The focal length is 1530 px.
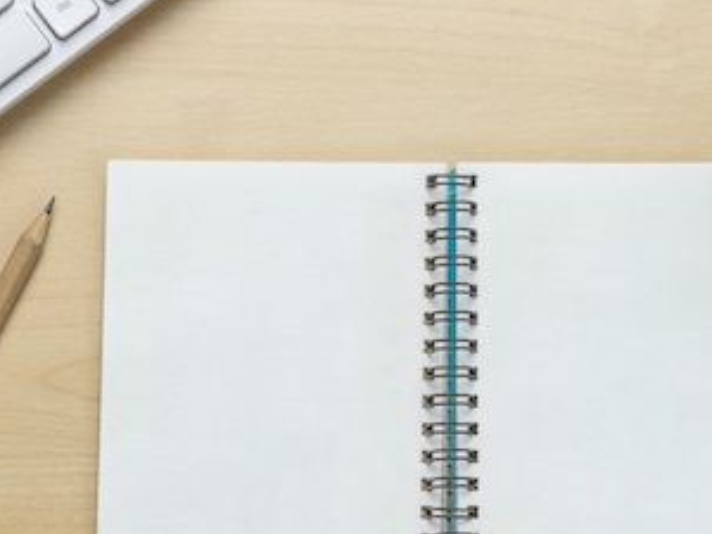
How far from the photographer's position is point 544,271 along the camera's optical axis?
69 cm

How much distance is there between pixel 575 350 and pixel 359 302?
0.33 feet

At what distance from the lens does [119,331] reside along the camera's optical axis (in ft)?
2.31

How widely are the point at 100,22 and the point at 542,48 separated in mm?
197

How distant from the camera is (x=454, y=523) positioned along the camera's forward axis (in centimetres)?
69

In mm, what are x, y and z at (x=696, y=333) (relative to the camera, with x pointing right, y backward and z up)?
(153, -682, -30)

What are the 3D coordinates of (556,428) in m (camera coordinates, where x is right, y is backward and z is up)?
(0.09, -0.69, -0.07)

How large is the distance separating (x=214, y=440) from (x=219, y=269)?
0.25ft

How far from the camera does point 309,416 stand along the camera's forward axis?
27.4 inches

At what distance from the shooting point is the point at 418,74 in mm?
696

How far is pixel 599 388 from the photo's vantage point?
684 millimetres

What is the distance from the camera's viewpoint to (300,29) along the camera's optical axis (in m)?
0.70

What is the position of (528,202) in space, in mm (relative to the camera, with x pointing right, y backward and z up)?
(78, -689, 29)

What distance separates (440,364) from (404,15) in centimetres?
16

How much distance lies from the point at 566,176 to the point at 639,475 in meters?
0.14

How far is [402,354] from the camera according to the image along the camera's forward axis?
69 cm

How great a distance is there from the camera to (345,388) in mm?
696

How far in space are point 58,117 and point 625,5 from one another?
0.86ft
